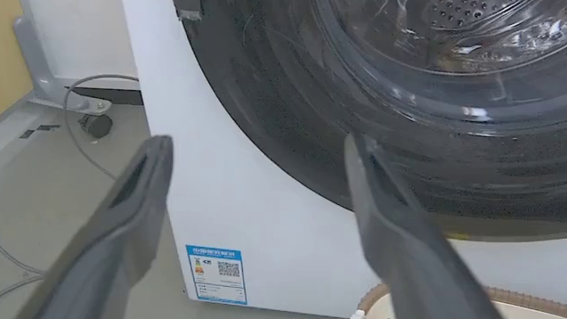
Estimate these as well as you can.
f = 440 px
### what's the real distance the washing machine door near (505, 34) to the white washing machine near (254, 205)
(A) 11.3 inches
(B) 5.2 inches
A

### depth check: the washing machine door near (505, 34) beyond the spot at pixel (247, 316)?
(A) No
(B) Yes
A

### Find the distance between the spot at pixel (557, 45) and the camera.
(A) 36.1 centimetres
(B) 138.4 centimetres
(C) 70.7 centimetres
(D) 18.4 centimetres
A

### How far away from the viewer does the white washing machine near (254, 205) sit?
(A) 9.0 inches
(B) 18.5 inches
B

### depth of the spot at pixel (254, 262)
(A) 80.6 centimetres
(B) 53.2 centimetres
B

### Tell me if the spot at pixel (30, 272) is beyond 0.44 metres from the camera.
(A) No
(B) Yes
B

